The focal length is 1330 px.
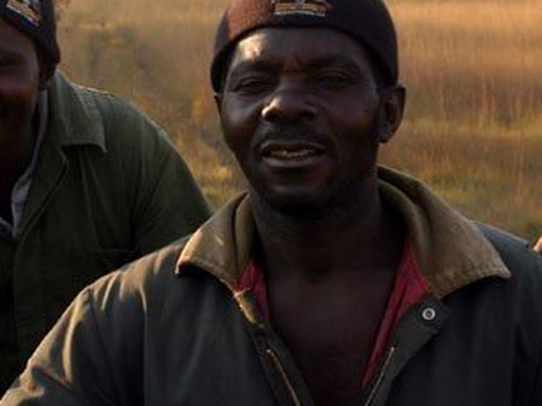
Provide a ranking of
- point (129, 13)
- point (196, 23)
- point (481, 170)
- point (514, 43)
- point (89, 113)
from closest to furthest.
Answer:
point (89, 113), point (481, 170), point (514, 43), point (196, 23), point (129, 13)

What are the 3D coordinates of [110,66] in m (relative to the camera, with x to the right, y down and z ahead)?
(-1.89, -1.61, 15.69)

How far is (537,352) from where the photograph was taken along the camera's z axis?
209cm

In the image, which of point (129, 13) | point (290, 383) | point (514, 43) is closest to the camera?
point (290, 383)

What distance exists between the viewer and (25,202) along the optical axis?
332 cm

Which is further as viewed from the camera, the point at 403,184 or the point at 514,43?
the point at 514,43

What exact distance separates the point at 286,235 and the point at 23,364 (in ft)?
4.29

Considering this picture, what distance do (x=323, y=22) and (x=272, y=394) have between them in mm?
612

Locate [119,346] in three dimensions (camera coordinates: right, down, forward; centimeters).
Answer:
(-25, 24, 220)

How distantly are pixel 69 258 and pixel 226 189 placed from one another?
184 inches

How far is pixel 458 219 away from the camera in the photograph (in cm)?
220

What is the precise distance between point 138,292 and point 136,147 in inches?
50.4

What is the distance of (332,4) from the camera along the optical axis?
219cm

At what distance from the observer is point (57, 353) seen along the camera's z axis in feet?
7.36

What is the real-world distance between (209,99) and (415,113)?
206 cm

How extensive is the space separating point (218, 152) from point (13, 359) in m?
6.40

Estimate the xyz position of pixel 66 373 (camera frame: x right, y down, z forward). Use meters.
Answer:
(-0.34, 0.28, 2.20)

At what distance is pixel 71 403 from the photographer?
7.17ft

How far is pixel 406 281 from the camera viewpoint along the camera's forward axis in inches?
86.6

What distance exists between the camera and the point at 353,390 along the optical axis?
2199 mm

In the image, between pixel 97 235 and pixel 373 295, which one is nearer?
pixel 373 295

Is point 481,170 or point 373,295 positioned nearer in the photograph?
point 373,295

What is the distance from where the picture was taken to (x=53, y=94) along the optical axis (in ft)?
11.2
